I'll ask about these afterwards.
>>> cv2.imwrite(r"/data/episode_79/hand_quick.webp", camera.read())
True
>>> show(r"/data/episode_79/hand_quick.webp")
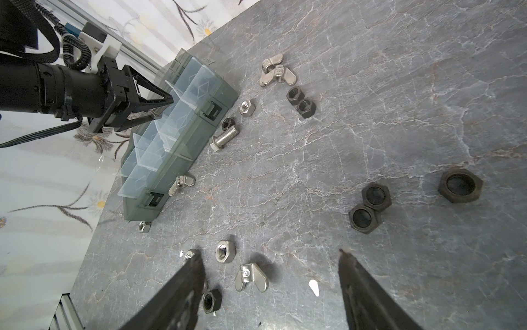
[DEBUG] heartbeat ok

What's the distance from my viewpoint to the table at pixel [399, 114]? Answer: about 17.8 centimeters
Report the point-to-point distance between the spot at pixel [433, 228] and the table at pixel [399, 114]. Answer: about 9.7 centimeters
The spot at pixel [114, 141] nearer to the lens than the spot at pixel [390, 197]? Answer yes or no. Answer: no
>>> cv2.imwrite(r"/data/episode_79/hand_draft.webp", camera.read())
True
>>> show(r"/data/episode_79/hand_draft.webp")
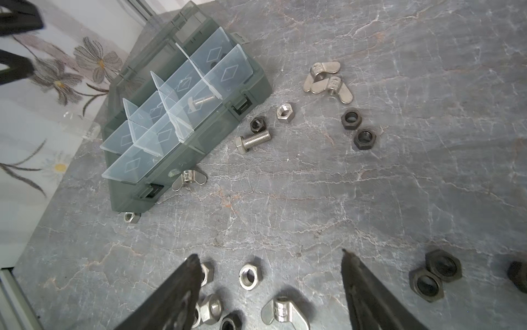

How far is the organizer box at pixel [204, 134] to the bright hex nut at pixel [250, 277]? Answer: about 18.6 centimeters
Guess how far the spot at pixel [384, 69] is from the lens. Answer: about 24.0 centimeters
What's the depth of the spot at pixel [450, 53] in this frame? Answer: about 21.6 centimeters
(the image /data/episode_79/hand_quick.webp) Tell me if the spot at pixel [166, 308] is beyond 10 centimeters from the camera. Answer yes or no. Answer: no
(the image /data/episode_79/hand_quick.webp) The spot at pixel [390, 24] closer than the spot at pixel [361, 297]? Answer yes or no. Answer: no
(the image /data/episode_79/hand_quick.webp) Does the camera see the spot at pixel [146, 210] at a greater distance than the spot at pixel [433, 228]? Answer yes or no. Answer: yes
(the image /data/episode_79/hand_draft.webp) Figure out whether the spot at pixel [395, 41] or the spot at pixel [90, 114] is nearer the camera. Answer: the spot at pixel [395, 41]
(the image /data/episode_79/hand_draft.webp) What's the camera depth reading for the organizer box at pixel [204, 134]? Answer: about 26.9 centimeters
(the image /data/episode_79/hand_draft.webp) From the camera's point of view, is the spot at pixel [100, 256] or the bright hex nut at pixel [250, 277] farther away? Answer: the spot at pixel [100, 256]
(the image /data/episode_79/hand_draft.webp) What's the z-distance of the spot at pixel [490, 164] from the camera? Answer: about 17.2 centimeters
